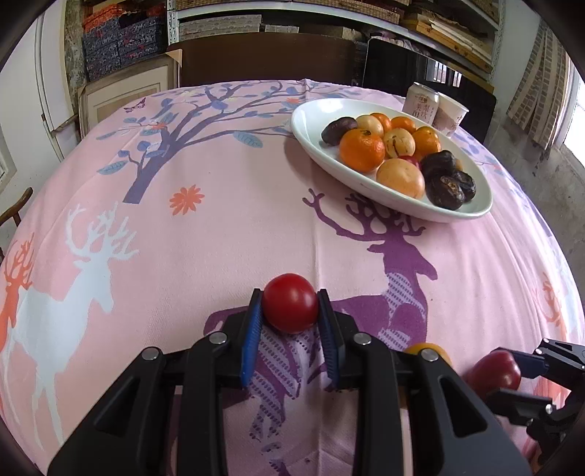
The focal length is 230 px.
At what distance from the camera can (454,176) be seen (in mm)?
194

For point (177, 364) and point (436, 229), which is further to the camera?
point (436, 229)

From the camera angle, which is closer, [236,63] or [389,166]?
[389,166]

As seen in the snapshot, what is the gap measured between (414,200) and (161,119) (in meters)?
0.371

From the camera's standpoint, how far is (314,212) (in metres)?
0.174

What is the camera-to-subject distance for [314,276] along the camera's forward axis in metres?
0.140

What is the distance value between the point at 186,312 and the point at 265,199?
0.105m

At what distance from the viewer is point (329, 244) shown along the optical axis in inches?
6.15

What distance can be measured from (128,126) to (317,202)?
355 millimetres

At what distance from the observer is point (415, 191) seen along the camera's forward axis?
158 mm

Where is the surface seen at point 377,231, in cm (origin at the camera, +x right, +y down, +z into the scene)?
(6.9, -0.7, 16.8)

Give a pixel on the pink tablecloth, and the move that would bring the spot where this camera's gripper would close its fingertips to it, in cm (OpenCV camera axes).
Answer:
(219, 227), offset (-5.0, -4.5, 2.8)

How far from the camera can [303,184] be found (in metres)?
0.193

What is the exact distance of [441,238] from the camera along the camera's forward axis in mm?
171

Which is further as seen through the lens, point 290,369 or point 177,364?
point 290,369

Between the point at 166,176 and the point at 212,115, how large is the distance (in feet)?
0.486

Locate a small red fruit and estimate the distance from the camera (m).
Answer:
(290,302), 0.105 m

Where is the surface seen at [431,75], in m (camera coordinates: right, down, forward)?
(1.659, -1.924, 1.662)

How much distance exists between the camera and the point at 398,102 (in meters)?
0.441
